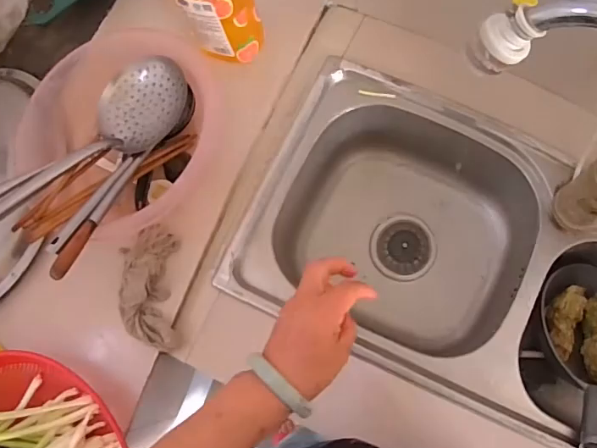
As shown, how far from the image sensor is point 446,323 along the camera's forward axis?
2.490 feet

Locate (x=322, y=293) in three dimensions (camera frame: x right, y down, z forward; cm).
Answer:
(2.1, 6.0, 44.4)

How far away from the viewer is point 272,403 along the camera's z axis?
41.9 cm

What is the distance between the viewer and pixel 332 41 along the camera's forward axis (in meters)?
0.746

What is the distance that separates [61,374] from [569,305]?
2.419ft

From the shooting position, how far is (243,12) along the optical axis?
0.634 metres

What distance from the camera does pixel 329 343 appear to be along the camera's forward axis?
1.409 feet

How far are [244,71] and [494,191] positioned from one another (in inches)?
17.07

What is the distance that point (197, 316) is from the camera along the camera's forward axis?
2.199 ft

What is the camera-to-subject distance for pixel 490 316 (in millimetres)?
747

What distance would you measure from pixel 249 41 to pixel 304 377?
472 millimetres

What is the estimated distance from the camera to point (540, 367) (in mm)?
692

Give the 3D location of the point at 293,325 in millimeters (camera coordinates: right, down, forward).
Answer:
(-4, 86, 437)

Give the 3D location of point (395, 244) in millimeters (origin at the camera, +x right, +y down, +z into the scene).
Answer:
(156, 32, 829)

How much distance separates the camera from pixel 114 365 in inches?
29.18
